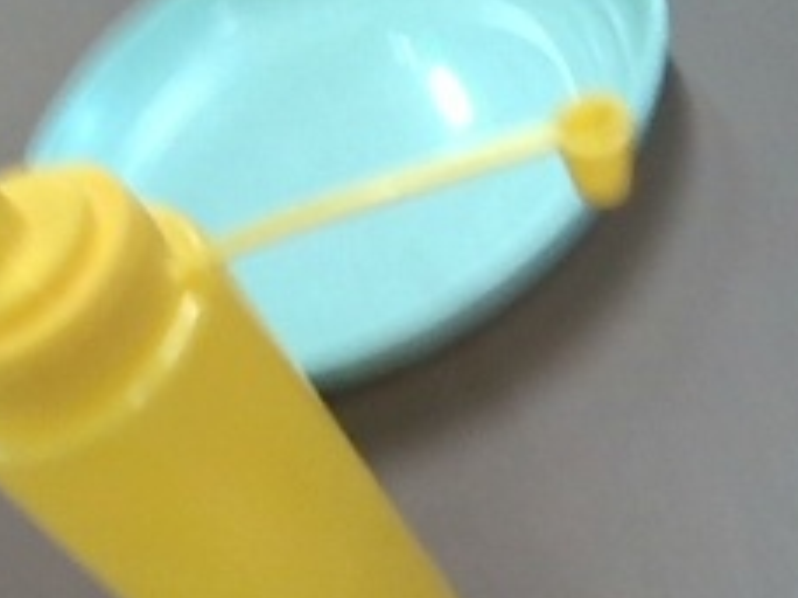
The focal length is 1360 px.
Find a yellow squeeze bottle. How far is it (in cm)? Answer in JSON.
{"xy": [99, 361], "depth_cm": 17.6}
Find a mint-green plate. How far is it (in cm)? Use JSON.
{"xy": [418, 12], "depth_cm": 41.9}
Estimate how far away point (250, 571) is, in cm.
20.9
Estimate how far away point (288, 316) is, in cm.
36.4
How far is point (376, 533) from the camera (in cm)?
22.7
